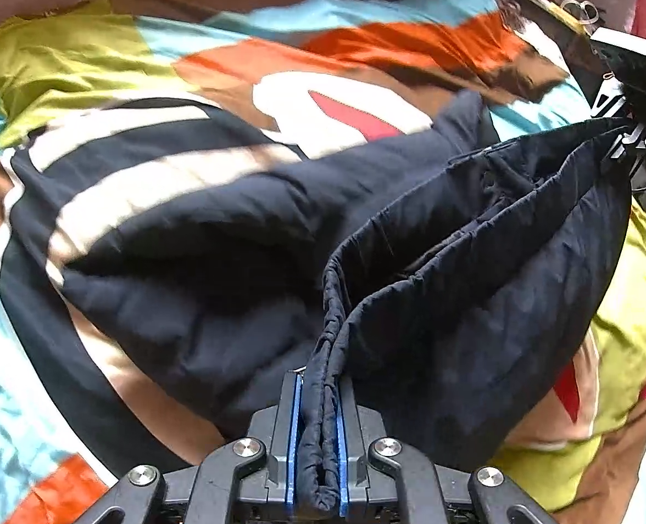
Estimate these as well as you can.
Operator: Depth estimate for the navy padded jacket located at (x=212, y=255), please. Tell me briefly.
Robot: 213 mm, roughly.
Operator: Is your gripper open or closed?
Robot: It is closed on the edge of the dark fabric.
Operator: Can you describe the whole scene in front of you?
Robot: A dark navy padded fabric item, which looks like a garment, is spread over a colourful patterned cloth with orange, brown, light blue, yellow-green and black areas. My gripper is at the bottom of the view, with an edge of the dark fabric between its jaws. Part of another gripper-like device is at the upper right, by the far end of the fabric.
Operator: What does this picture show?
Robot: It shows a gripper holding the edge of a dark, padded piece of fabric above a brightly patterned cloth.
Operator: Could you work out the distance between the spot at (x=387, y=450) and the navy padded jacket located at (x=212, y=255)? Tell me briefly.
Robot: approx 175 mm
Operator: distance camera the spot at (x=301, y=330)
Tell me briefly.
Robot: Roughly 228 mm from the viewpoint.
